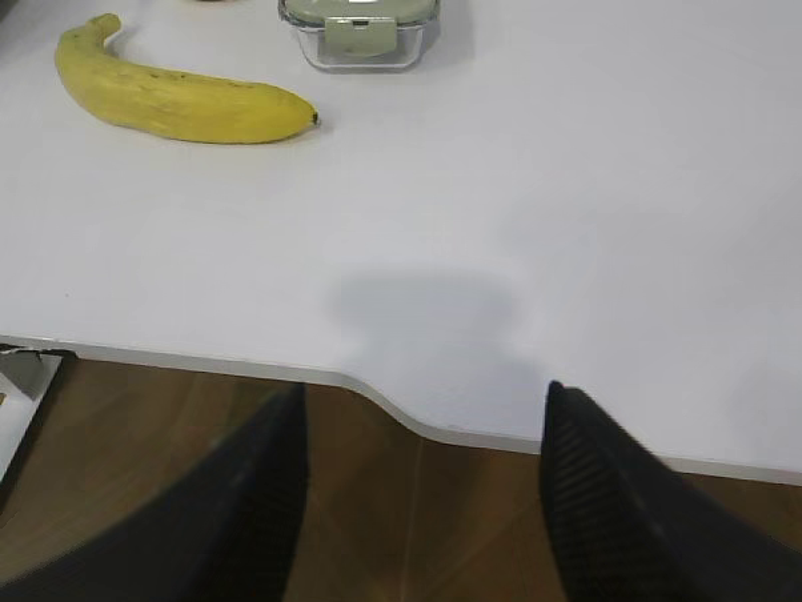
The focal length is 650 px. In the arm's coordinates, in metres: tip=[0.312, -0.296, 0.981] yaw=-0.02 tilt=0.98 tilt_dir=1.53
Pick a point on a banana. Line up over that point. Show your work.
Banana: at (164, 103)
Going straight down, the gripper lands at: (403, 587)
Gap right in the picture ≈ -0.151 m
Gap up in the picture ≈ 0.279 m
Picture right, in the arm's axes = (cos(yaw), sin(yaw)) = (cos(-0.02), sin(-0.02)) = (1.000, -0.020)
Picture up, in the arm's axes = (-sin(yaw), cos(yaw)) = (0.020, 1.000)
Move = gap right × picture right + gap up × picture up = -0.151 × (1.000, -0.020) + 0.279 × (0.020, 1.000) = (-0.145, 0.282) m
New position = tip + move = (0.312, -0.296) + (-0.145, 0.282) = (0.167, -0.014) m
Length of the move = √((-0.145)² + 0.282²) = 0.317 m
Lined up before moving (within 0.02 m)? 0.317 ≥ 0.02, so no
